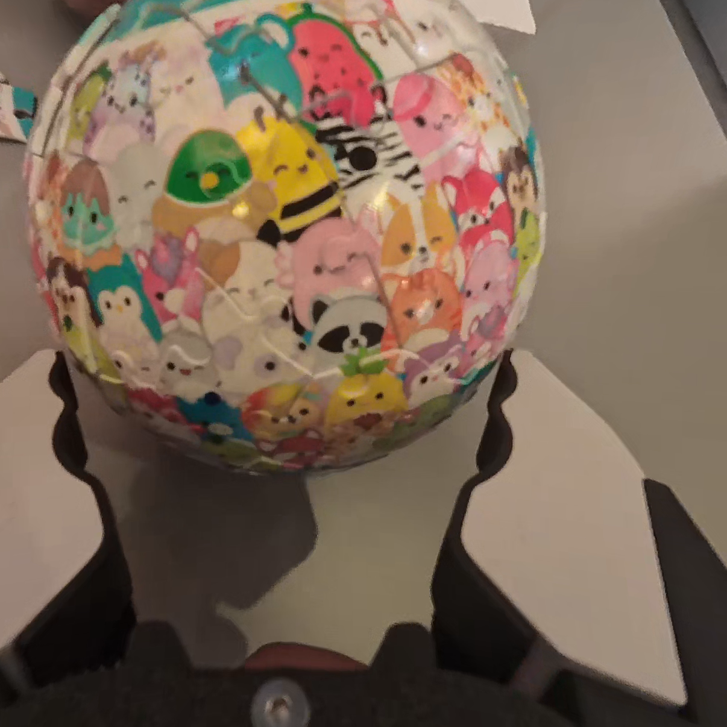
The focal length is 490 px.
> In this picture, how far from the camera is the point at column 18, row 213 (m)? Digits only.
0.172
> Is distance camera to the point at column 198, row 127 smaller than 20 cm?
yes
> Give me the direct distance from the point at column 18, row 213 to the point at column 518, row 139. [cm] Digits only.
18.0
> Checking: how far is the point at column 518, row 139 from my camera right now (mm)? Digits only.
99
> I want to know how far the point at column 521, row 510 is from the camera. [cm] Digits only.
8.1
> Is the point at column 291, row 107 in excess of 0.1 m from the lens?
no
